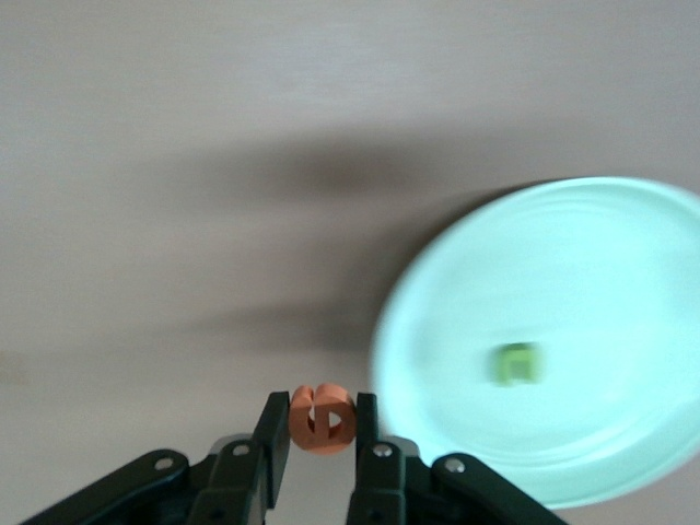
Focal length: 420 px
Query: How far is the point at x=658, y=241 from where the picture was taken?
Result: About 215 millimetres.
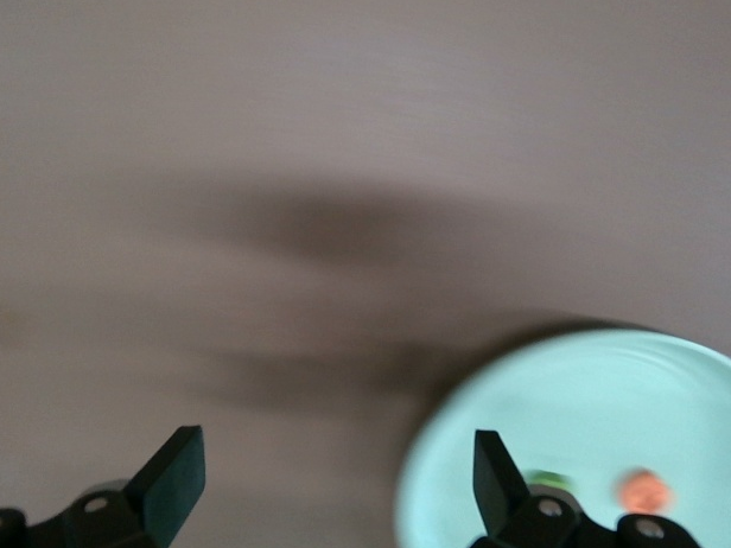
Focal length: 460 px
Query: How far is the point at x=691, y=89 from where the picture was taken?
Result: About 204 millimetres.
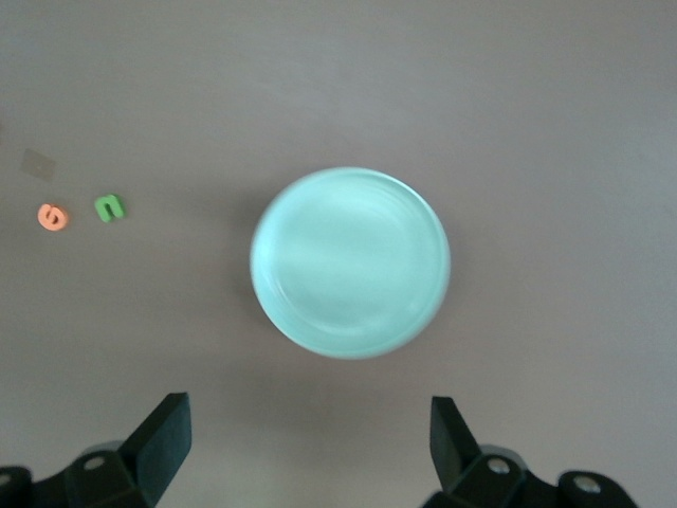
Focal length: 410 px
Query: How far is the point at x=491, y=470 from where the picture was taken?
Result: About 102 millimetres.
